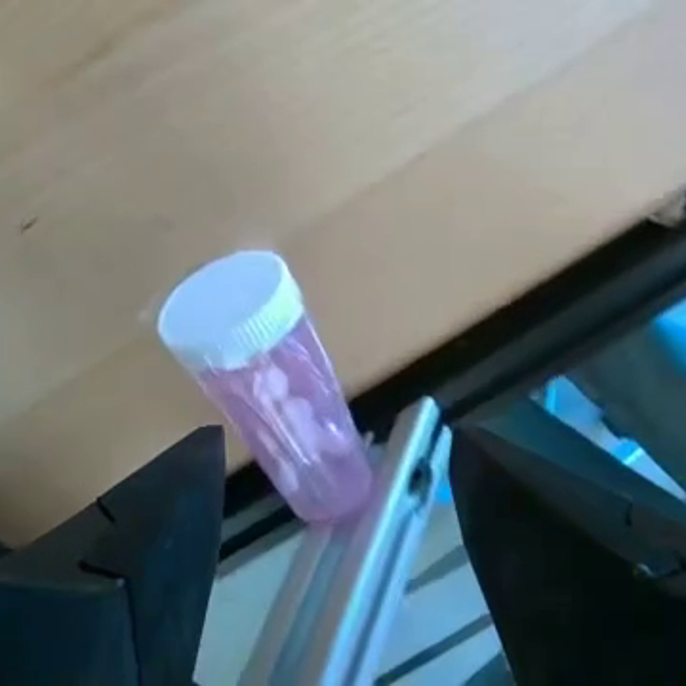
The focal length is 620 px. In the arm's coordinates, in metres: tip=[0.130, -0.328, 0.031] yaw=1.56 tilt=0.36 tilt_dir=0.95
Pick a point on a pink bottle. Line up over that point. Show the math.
Pink bottle: pixel (235, 326)
Where the gripper would land: (302, 409)
Offset right in the picture ~ -0.012 m
Offset up in the picture ~ 0.021 m
Picture right, in the arm's axes = (cos(yaw), sin(yaw)) = (cos(1.56), sin(1.56)) = (0.011, 1.000)
Picture up, in the arm's axes = (-sin(yaw), cos(yaw)) = (-1.000, 0.011)
Move = offset right * picture right + offset up * picture up = -0.012 * (0.011, 1.000) + 0.021 * (-1.000, 0.011) = (-0.021, -0.012) m
Target = tip + move = (0.130, -0.328) + (-0.021, -0.012) = (0.109, -0.340) m
Length of the move = sqrt((-0.021)**2 + (-0.012)**2) = 0.024 m
Lined up already (within 0.02 m)? 0.024 >= 0.02, so no
